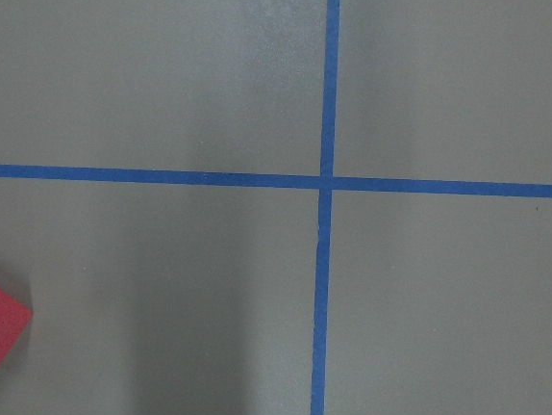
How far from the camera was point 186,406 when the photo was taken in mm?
338

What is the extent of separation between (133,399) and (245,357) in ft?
0.302

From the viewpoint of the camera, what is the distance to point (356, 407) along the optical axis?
336 millimetres

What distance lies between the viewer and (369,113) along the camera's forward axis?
343 millimetres

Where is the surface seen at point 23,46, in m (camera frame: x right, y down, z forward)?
(-0.199, -0.127, 0.349)

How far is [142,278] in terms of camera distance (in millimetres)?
341

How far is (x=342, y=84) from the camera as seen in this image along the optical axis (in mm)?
344

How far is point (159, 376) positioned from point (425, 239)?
0.230 meters

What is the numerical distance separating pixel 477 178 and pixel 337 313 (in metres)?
0.149

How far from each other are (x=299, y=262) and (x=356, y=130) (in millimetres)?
111

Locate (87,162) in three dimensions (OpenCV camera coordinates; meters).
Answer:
(-0.147, -0.035, 0.345)

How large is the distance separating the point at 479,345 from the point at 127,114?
32.3 cm

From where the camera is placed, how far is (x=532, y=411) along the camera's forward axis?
13.17 inches

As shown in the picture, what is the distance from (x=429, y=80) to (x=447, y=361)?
0.706ft

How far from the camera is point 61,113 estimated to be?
34.7cm

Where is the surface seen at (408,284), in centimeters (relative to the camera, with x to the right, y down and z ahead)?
(10.1, 5.9, 33.9)

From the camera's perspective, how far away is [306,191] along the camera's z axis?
0.342 meters

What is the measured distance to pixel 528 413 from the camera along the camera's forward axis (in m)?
0.335
